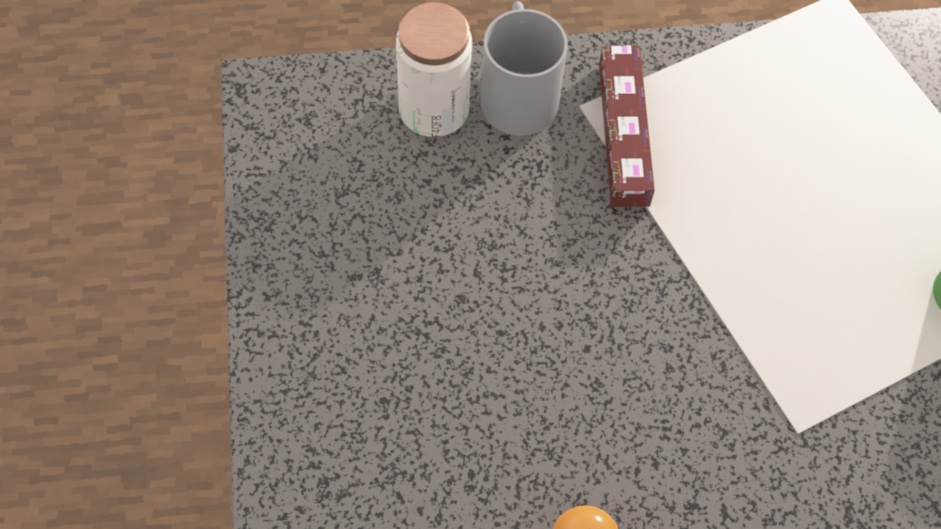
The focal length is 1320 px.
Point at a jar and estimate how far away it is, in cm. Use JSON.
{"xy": [434, 69], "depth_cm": 132.5}
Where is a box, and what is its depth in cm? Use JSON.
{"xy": [625, 127], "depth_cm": 140.7}
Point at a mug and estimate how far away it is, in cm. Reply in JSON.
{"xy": [523, 54], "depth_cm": 145.0}
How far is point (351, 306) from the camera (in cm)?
134.5
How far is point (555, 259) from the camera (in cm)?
137.5
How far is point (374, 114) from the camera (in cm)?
145.2
